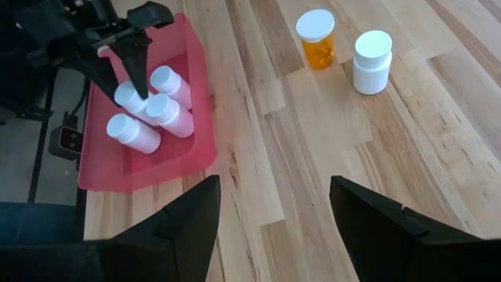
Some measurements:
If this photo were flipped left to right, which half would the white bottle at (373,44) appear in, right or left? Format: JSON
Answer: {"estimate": "left"}
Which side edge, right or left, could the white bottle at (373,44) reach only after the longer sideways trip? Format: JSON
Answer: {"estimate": "left"}
